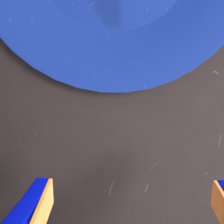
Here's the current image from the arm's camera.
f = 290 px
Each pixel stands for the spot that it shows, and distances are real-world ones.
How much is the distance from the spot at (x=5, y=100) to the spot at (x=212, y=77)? 0.192 meters.
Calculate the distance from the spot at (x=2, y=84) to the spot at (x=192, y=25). 0.176 meters.
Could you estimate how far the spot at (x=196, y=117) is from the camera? 0.275 meters.
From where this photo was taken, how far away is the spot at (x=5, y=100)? 0.277 meters.
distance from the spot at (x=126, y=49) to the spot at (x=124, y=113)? 0.061 meters.
